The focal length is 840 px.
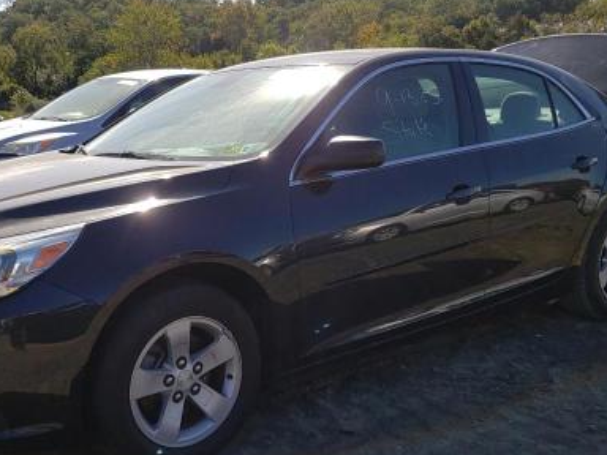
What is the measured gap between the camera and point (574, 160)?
4955 mm

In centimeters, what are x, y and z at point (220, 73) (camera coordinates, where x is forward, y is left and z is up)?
(475, 47, 86)

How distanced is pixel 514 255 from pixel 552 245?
37cm

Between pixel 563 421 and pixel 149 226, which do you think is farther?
pixel 563 421

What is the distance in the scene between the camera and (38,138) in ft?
29.7

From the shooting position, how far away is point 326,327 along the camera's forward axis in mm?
3664

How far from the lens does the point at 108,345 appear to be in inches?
118

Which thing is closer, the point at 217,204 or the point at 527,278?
the point at 217,204

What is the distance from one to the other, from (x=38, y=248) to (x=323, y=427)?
61.3 inches

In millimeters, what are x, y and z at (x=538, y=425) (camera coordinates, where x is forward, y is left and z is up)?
(3846, -1057, -897)

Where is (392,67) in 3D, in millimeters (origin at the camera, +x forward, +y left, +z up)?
(4212, -434, 785)

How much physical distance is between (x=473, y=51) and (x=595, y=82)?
434 centimetres

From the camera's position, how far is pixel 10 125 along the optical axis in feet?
32.3

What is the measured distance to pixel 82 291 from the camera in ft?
9.58

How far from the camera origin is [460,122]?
14.4 ft

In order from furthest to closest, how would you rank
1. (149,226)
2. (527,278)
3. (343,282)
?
(527,278)
(343,282)
(149,226)

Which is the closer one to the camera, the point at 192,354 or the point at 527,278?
the point at 192,354

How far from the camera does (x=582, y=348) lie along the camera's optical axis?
4904 mm

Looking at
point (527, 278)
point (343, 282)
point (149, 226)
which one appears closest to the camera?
point (149, 226)

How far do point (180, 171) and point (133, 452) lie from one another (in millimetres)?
1152

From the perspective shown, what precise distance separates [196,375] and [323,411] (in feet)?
2.85

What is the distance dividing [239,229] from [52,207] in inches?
28.8

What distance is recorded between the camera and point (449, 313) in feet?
13.9
